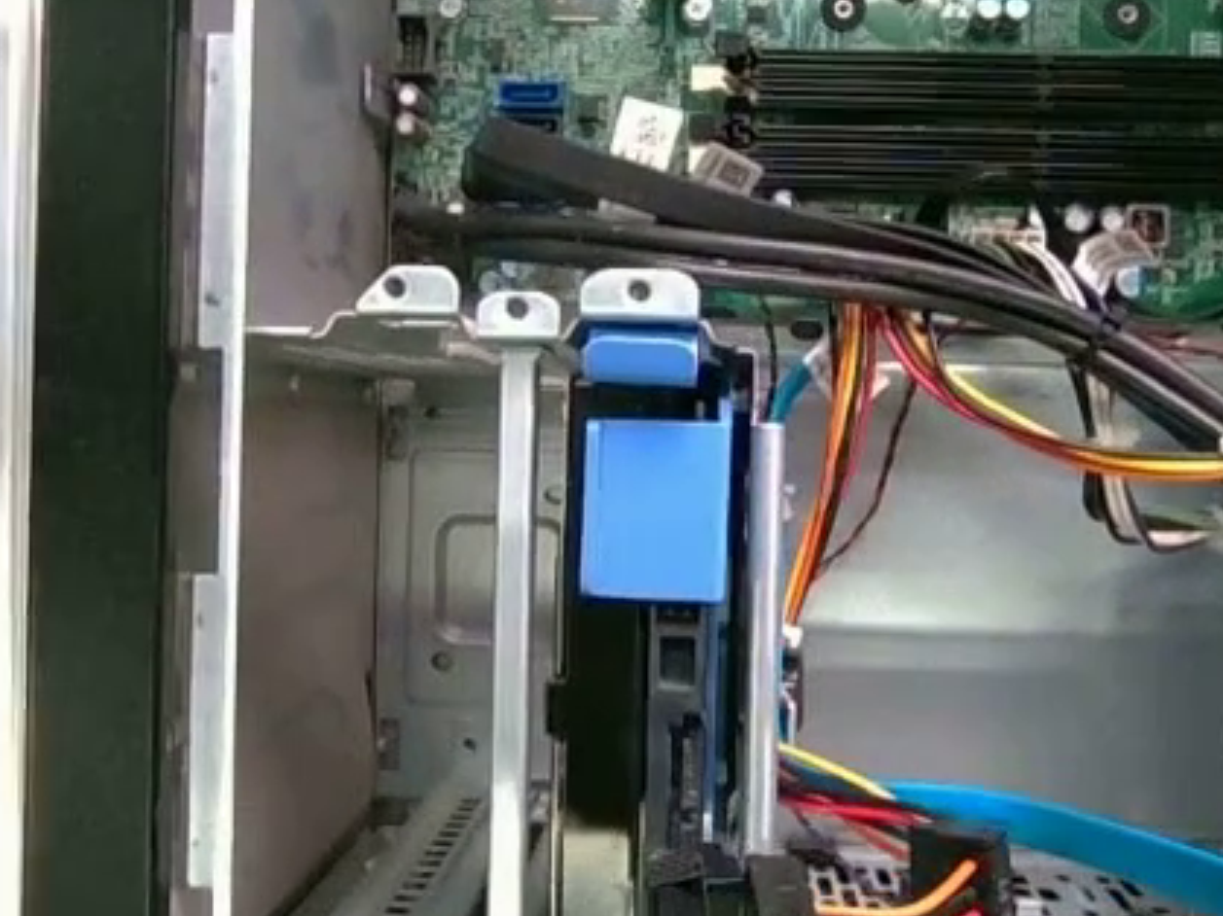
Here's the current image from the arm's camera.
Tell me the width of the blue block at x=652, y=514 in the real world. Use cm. 2.1 cm
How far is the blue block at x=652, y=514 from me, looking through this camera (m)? 0.168 m
